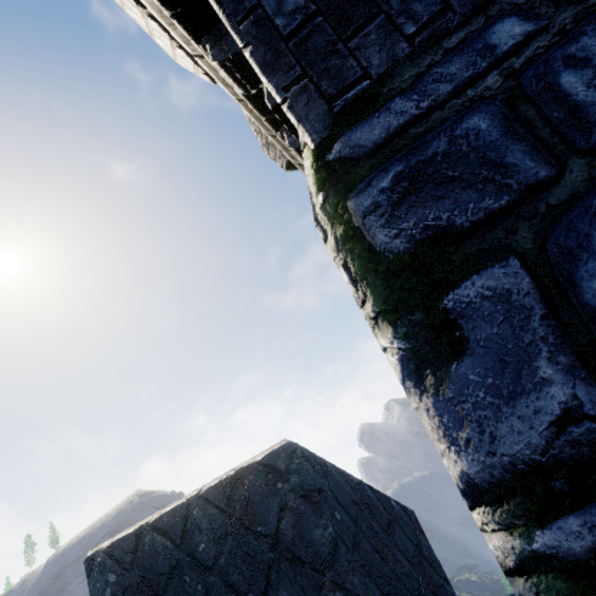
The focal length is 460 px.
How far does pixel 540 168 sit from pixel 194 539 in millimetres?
2045

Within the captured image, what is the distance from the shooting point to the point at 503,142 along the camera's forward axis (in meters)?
1.37

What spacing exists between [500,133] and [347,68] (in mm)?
635

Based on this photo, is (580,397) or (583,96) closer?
(580,397)

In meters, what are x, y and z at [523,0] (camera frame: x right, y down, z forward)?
(0.72, -0.95, 1.45)

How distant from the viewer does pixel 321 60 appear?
174 centimetres

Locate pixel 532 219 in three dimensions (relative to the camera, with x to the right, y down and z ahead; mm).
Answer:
(667, -221, 1279)

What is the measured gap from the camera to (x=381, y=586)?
76.0 inches

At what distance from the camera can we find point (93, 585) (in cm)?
229

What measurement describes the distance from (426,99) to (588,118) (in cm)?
49

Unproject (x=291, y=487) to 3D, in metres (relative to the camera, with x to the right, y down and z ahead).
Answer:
(-0.02, 0.81, 1.94)

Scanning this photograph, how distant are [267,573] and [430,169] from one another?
1712 mm

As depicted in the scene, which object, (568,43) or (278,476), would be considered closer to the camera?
(568,43)

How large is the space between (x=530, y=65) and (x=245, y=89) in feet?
6.75

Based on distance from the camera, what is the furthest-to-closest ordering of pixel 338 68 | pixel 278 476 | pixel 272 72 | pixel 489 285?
1. pixel 278 476
2. pixel 272 72
3. pixel 338 68
4. pixel 489 285

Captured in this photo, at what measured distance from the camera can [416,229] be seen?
1432 mm

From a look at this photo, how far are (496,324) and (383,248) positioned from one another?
42 cm

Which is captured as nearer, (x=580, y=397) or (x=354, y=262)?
(x=580, y=397)

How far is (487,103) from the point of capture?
4.66 feet

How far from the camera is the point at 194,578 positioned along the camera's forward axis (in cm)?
205

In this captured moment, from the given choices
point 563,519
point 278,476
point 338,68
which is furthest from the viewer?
point 278,476

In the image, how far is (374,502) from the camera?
2.37m

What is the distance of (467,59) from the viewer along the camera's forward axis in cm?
149
